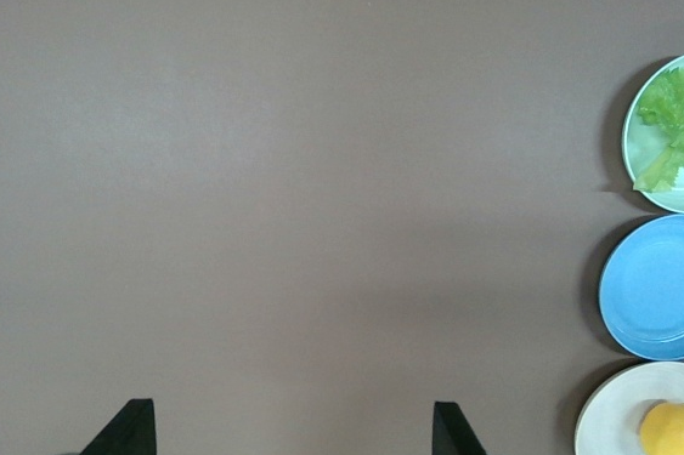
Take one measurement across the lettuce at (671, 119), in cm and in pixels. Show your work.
True span ≈ 14.5 cm
Edge pixels: (671, 70), (671, 188)
Span in the image = 188 - 70 = 118 px
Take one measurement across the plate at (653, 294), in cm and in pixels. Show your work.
True span ≈ 19.2 cm
Edge pixels: (653, 220), (653, 359)
Span in the image = 359 - 220 = 139 px
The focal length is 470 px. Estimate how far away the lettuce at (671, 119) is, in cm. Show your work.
Distance from the camera = focal length × true span / span in the image = 470 × 14.5 / 118 = 57.8 cm
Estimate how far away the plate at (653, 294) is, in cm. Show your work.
Distance from the camera = focal length × true span / span in the image = 470 × 19.2 / 139 = 64.9 cm
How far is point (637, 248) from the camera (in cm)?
61.5
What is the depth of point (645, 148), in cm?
59.6
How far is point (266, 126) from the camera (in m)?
0.589
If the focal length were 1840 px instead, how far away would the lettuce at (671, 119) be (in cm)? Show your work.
Distance from the camera = focal length × true span / span in the image = 1840 × 14.5 / 118 = 226.1 cm
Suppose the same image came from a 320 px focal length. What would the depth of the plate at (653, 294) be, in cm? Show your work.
Distance from the camera = focal length × true span / span in the image = 320 × 19.2 / 139 = 44.2 cm
